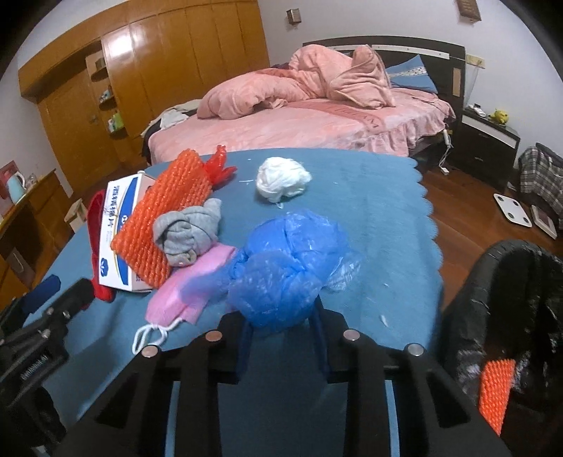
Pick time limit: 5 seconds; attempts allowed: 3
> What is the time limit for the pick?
5 seconds
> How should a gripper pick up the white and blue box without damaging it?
Grip it gently by its sides so it doesn't get crushed.
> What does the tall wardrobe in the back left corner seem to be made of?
It seems to be made of wood.
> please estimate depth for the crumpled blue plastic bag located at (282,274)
Approx. 10.3 cm
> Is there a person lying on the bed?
No, nobody is.
